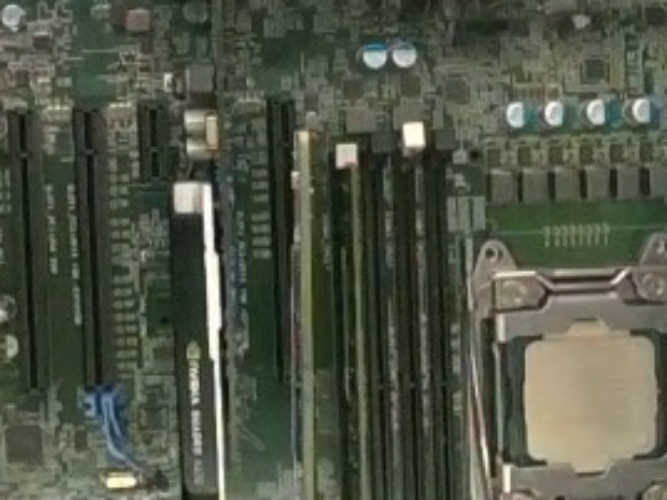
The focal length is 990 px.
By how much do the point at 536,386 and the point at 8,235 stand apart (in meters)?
0.175

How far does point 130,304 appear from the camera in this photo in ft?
1.032

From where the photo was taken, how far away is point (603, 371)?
1.079 feet

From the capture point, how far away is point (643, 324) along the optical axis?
0.330m

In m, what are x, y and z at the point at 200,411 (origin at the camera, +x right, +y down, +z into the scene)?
(-0.034, 0.041, 0.250)

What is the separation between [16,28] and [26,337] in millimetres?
97

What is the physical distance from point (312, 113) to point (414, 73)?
3.5 cm

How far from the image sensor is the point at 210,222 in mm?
247

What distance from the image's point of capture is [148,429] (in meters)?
0.319

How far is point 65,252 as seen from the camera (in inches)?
12.21

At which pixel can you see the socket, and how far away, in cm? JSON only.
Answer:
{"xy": [593, 401], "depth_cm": 32.9}

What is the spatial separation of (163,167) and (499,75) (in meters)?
0.113

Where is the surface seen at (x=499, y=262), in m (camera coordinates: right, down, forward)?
(0.053, 0.004, 0.328)

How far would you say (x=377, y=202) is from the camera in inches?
12.54

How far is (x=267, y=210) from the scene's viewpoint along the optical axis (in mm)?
317
